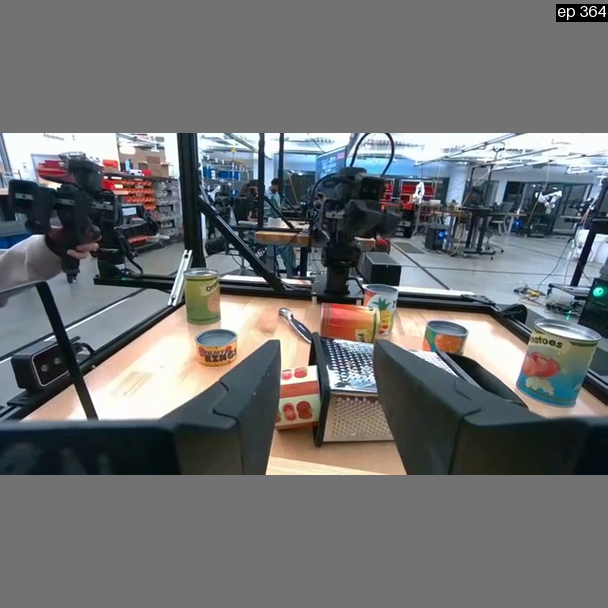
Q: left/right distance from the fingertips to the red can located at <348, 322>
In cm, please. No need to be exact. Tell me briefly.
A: 6 centimetres to the right.
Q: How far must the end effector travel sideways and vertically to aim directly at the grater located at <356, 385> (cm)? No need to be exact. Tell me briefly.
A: The move is 4 centimetres to the right and 13 centimetres down.
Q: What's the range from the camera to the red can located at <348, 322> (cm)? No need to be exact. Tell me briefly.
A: Its depth is about 53 centimetres.
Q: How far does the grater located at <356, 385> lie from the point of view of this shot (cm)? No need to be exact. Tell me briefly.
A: It's roughly 31 centimetres from the lens.
